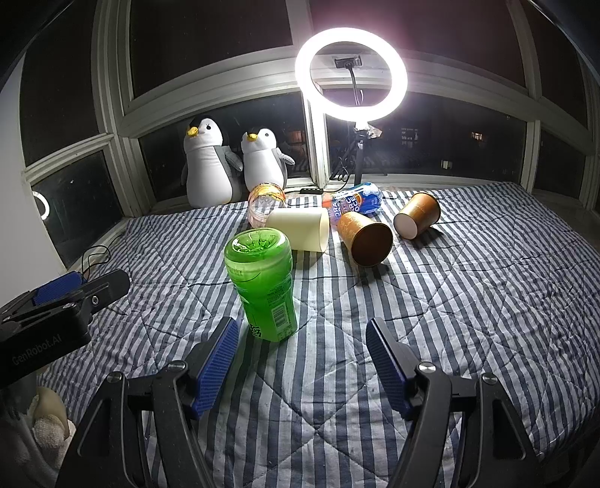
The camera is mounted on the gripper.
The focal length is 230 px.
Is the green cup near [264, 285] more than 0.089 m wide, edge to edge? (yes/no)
no
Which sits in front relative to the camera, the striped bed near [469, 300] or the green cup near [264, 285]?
the green cup
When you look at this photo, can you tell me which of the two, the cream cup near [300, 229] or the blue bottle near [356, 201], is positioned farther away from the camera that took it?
the blue bottle
